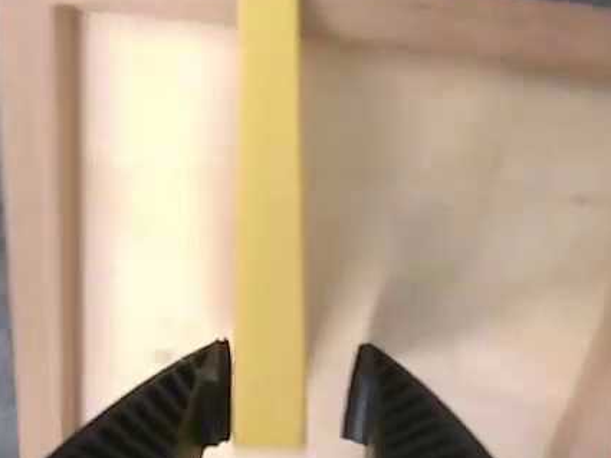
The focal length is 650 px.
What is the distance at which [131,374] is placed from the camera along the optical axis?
14.4cm

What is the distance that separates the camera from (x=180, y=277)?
0.133 m

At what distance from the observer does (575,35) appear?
0.110 metres

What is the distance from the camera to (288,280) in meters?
0.095

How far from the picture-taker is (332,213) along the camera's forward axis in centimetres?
12.6

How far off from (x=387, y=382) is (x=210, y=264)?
43 millimetres

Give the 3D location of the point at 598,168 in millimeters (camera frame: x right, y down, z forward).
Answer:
(53, -11, 123)

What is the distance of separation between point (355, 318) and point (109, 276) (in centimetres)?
5.2

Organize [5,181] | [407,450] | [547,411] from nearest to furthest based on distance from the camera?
[407,450], [5,181], [547,411]

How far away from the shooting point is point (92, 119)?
0.119 meters

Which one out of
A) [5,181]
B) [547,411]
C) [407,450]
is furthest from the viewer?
[547,411]

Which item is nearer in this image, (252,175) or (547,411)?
(252,175)

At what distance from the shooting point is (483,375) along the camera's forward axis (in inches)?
5.63

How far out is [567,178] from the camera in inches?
4.88

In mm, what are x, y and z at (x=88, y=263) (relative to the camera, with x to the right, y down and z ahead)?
(-44, 7, 131)

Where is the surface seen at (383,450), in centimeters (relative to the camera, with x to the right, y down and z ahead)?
(1.2, 3.3, 9.7)

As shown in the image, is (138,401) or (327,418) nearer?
(138,401)

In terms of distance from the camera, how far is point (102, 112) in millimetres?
119

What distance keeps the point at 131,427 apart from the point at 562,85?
0.091m

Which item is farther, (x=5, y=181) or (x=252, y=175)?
(x=5, y=181)

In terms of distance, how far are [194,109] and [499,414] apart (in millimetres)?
94

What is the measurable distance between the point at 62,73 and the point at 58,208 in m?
0.026
